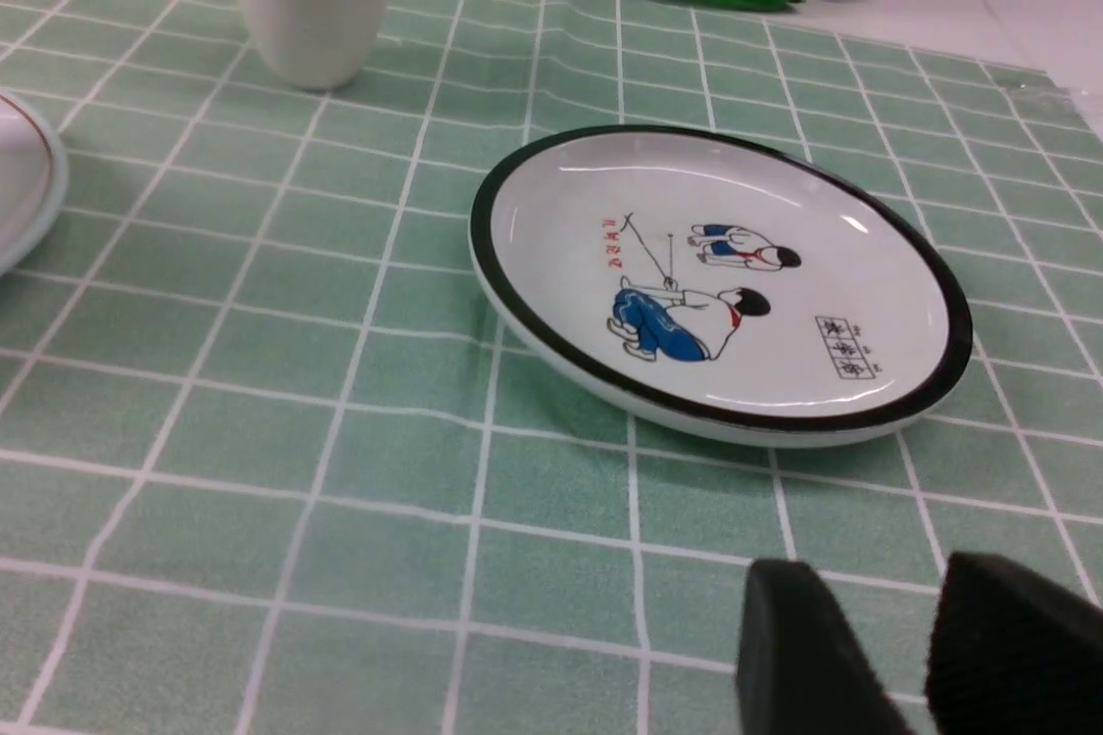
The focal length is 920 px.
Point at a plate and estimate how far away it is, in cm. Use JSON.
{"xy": [703, 274], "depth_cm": 37.4}
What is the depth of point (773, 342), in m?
0.348
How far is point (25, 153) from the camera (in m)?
0.342
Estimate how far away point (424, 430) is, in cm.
29.3
